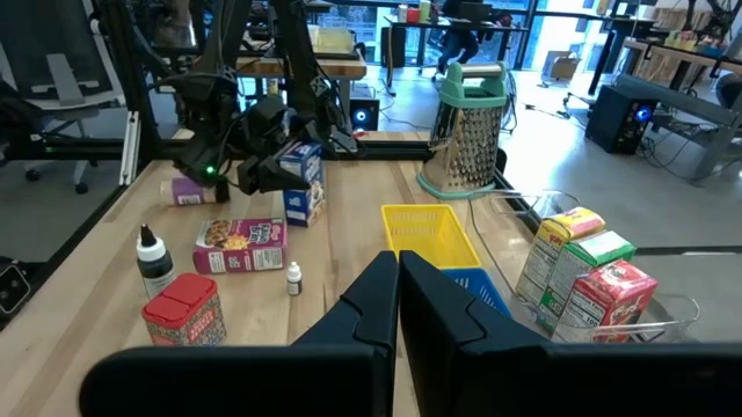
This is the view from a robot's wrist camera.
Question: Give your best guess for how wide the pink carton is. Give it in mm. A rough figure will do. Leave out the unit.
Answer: 76

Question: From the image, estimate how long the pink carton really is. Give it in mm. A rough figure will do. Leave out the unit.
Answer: 122

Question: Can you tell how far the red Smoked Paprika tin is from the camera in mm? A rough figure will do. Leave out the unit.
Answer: 354

